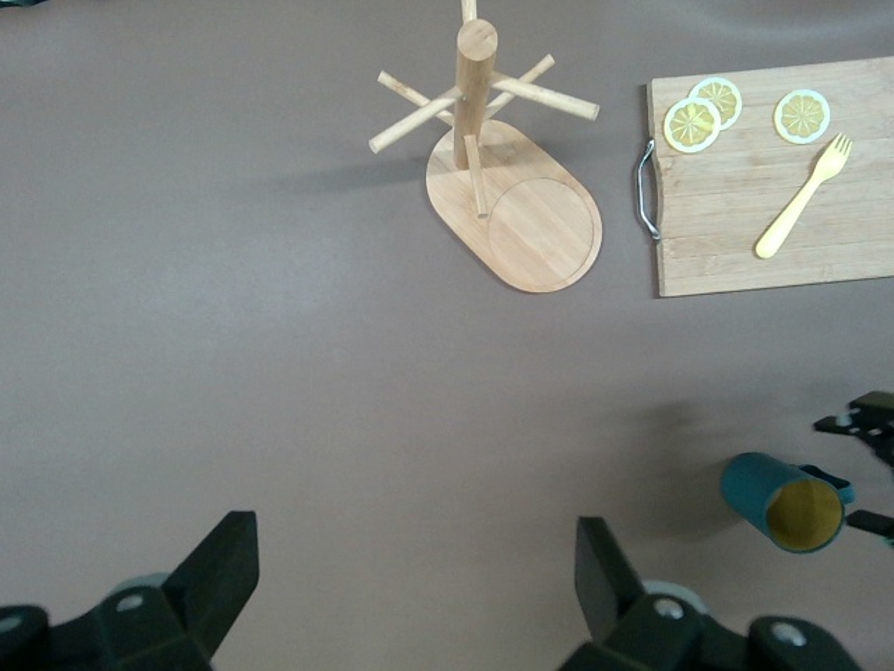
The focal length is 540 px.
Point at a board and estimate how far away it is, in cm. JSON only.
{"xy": [739, 236], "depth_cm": 60.1}
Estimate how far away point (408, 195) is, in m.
0.612
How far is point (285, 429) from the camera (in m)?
0.632
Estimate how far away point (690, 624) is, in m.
0.102
